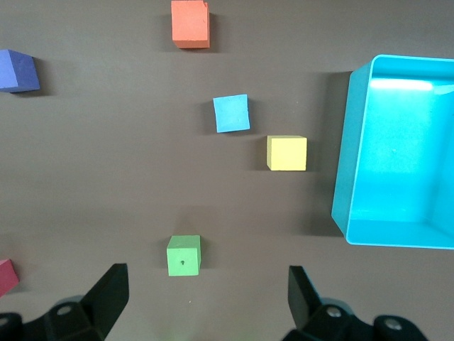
**Question:** Is moving up or moving down in the wrist cam view what aims the gripper at the blue block seen at x=230, y=108?
[A] down [B] up
**Answer:** B

**Question:** Relative to my fingertips, how far to the side is the blue block seen at x=230, y=108? Measure in mm. No need to be exact.
**Answer:** Right 18 millimetres.

**Question:** How far forward along the tool axis does the blue block seen at x=230, y=108 sit relative to the gripper's fingertips?
[A] 680 millimetres [B] 335 millimetres
**Answer:** B

